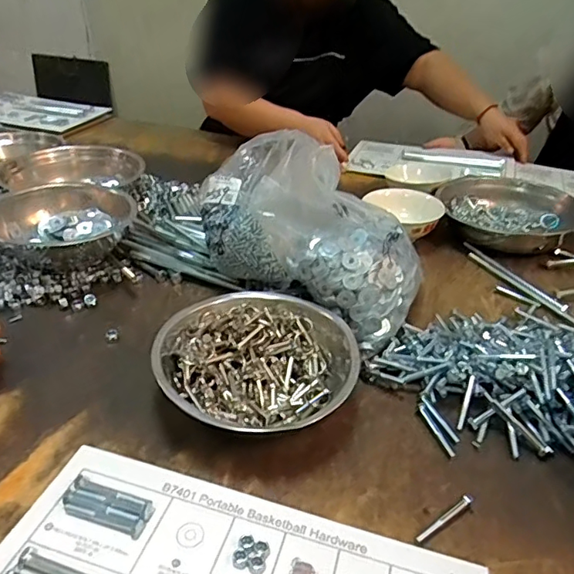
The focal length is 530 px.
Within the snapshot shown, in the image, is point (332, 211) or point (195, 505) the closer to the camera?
point (195, 505)

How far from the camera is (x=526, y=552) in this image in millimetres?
460

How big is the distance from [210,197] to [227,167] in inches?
2.04

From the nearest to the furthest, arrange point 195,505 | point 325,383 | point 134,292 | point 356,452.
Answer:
1. point 195,505
2. point 356,452
3. point 325,383
4. point 134,292

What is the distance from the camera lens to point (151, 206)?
1.024m

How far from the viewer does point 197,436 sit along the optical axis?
0.549 meters

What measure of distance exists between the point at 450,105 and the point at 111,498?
129.2 cm

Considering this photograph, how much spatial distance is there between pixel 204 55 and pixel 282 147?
0.799m

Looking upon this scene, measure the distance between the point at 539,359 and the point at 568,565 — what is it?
0.216 metres

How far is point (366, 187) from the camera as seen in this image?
1126 millimetres

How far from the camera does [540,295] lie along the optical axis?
2.669ft

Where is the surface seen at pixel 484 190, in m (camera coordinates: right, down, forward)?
(0.398, -0.193, 1.063)

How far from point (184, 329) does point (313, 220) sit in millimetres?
206

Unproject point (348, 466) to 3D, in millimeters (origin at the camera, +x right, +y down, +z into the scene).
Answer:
(61, 177, 522)

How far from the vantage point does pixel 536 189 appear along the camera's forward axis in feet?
3.354

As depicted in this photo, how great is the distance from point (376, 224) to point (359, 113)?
1724mm

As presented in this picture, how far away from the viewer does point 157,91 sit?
2.436 meters

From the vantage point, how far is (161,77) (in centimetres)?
239.3

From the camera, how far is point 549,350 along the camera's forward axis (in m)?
0.612

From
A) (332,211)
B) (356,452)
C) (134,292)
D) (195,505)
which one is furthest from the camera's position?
(134,292)

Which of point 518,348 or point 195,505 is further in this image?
point 518,348

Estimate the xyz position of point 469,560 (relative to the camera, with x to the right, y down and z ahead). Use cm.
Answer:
(15.3, 22.9, 44.2)

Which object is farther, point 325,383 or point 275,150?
point 275,150
